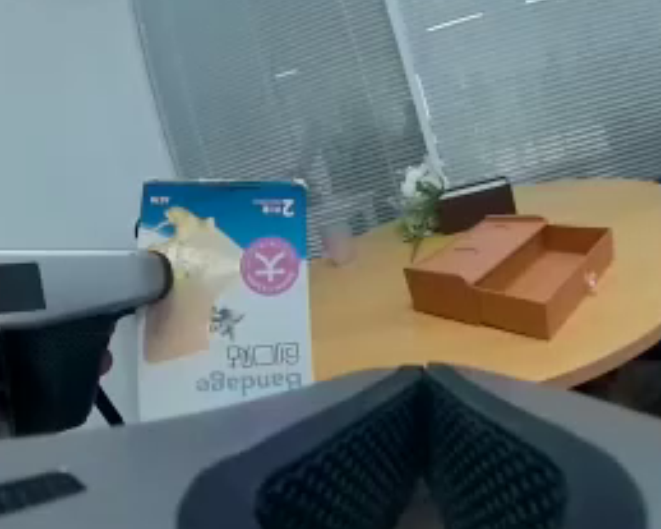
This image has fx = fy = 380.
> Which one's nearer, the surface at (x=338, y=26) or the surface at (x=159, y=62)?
surface at (x=338, y=26)
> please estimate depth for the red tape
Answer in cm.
No red tape in this image
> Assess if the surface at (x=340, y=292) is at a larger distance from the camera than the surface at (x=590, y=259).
Yes
